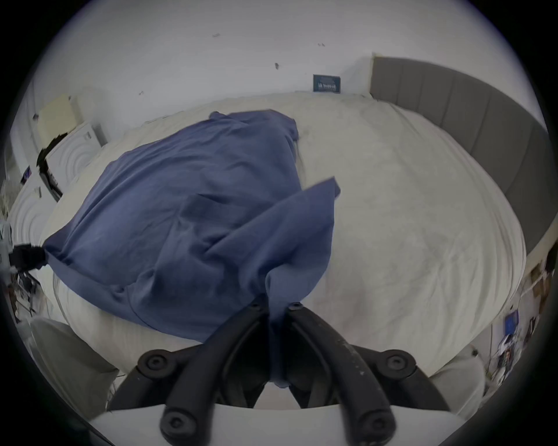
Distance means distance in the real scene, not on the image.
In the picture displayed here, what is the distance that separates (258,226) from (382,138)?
34.8 centimetres

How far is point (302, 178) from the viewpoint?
0.715ft

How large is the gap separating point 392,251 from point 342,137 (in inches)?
9.81

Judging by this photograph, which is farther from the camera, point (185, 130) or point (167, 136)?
point (167, 136)

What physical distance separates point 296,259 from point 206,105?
0.955 m

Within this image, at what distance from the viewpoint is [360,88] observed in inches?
30.04

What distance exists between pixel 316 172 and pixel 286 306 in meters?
0.190

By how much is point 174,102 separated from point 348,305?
1362mm

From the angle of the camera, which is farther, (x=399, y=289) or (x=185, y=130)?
(x=185, y=130)

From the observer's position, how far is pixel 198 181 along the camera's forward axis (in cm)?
20.8

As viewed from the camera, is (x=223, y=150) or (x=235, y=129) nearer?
(x=223, y=150)

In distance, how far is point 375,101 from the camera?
56.2cm

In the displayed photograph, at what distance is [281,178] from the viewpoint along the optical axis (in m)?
0.199

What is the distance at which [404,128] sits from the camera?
32.7 cm

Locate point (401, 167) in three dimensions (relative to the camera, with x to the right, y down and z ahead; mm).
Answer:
(215, -98, 228)

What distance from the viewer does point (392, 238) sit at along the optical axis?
0.507ft

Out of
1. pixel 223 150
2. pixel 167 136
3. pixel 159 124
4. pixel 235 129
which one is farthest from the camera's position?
pixel 159 124

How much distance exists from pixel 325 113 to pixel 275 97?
1.235 ft

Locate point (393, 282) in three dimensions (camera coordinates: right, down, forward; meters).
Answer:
(0.110, 0.057, 0.128)

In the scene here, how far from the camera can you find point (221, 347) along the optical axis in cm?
5.2

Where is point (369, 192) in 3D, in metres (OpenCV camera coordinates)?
(0.120, -0.041, 0.198)

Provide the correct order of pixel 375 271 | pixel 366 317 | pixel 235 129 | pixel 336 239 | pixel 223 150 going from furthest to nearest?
pixel 235 129 → pixel 223 150 → pixel 336 239 → pixel 375 271 → pixel 366 317

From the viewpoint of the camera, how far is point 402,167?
230mm
